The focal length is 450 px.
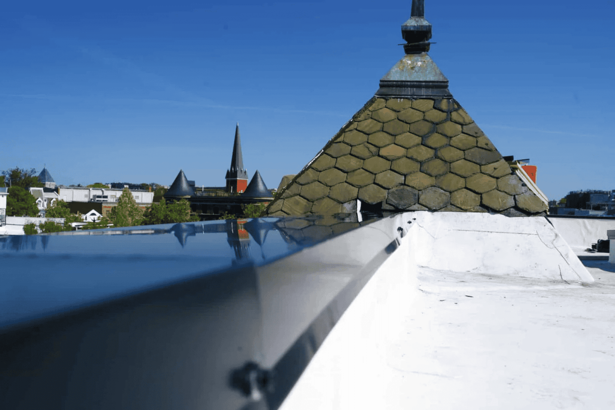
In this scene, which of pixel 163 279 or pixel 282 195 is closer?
pixel 163 279

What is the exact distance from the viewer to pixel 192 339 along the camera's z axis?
575mm

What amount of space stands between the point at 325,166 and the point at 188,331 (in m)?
5.07

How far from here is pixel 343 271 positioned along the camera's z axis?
136cm

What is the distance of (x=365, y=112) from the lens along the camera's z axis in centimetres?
623

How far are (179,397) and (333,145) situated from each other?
544cm

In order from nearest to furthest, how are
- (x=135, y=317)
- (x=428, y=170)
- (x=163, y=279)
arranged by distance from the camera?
(x=135, y=317) → (x=163, y=279) → (x=428, y=170)

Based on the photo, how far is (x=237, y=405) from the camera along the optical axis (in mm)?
597

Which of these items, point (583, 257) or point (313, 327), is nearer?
point (313, 327)

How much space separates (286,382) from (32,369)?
0.49m

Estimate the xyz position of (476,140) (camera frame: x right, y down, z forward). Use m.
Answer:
(2.05, -0.78, 5.43)

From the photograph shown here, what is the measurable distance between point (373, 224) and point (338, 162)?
3441 millimetres

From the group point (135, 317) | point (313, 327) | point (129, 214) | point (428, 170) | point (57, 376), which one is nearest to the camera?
point (57, 376)

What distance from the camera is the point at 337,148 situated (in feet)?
19.0

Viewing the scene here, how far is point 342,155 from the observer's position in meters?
5.67

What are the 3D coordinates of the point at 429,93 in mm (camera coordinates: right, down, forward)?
(1695, -1543, 6227)

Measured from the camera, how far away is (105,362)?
1.52 feet

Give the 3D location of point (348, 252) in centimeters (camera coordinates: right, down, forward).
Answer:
(14, 16, 151)

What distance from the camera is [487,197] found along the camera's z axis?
4668 mm

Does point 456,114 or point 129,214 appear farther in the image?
point 129,214

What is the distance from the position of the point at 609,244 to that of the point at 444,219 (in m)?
6.34

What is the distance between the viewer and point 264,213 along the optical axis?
17.1 ft

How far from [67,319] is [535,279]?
4.25 meters
